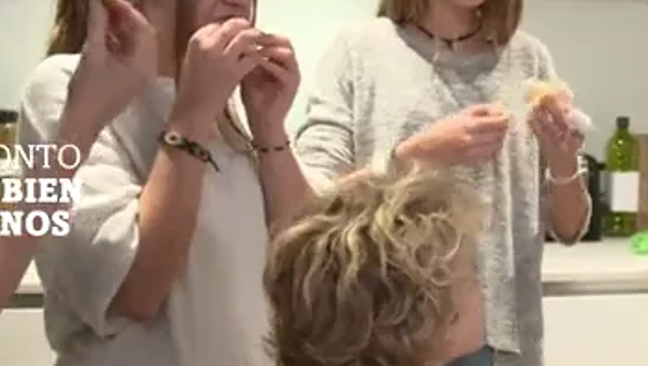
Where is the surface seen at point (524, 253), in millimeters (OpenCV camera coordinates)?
(322, 114, 2025)

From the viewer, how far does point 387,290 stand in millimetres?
1202

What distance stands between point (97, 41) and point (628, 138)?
2037 mm

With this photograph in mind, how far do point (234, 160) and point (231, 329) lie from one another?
210 millimetres

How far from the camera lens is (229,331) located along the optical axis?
138cm

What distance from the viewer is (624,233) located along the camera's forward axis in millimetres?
2975

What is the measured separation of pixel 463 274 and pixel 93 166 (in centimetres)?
43

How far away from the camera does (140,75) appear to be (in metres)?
1.23

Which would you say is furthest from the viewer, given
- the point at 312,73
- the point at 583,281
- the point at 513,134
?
the point at 312,73

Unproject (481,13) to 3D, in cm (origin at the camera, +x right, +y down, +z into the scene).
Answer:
(26, -28, 205)

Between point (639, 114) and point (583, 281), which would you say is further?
point (639, 114)

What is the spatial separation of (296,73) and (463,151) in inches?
14.9

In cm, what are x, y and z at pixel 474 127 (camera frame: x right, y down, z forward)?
(21, -8, 177)

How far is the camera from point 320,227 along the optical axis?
1.25 metres

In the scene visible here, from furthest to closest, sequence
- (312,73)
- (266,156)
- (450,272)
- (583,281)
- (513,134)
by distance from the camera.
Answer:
(312,73), (583,281), (513,134), (266,156), (450,272)

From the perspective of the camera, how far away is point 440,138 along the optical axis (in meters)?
1.78

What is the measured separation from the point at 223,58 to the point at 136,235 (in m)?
0.20

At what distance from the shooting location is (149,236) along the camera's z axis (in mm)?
1336

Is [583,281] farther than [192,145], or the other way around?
[583,281]

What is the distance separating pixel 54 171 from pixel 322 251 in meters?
0.27

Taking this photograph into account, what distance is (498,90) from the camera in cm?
203

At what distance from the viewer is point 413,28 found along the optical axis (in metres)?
2.06

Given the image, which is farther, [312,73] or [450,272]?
[312,73]
